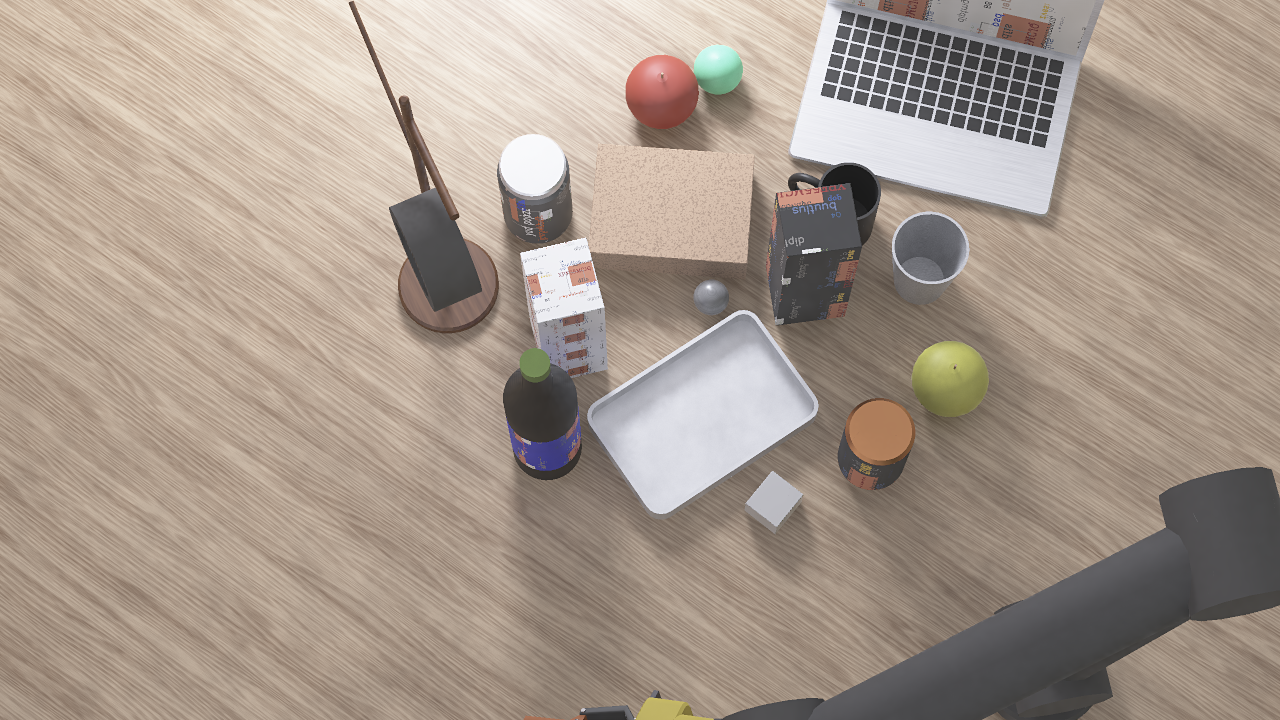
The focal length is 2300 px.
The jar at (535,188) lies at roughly 8 ft from the camera.
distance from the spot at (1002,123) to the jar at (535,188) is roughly 2 ft
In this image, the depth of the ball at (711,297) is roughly 8 ft.
